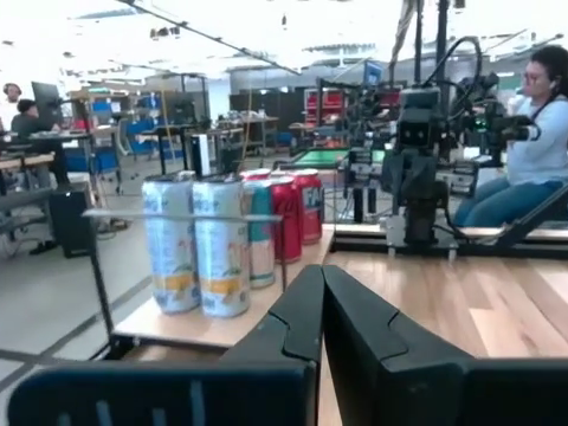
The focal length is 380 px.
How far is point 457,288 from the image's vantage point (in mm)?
573

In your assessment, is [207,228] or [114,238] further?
[114,238]

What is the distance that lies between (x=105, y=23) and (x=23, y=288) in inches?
120.72

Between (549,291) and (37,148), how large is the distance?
4070 mm

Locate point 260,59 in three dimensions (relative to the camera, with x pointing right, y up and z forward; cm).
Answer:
(-26.2, 174.7, 437.9)

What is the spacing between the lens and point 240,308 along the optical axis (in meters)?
0.437

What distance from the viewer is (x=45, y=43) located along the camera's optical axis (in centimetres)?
425.4

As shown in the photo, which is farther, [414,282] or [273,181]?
[414,282]

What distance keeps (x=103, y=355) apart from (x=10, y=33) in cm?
512.8

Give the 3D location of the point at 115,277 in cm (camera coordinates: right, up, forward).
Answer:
(-122.0, -46.7, 277.5)

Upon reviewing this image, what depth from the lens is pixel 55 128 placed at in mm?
3845

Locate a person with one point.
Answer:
(536, 115)

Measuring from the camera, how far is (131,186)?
15.035ft

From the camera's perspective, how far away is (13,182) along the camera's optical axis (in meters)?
3.528

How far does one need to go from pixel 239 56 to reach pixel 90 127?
1.812 m

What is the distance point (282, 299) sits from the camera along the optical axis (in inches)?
3.21

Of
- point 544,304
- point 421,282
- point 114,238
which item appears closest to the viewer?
point 544,304

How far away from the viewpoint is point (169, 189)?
40.8 cm
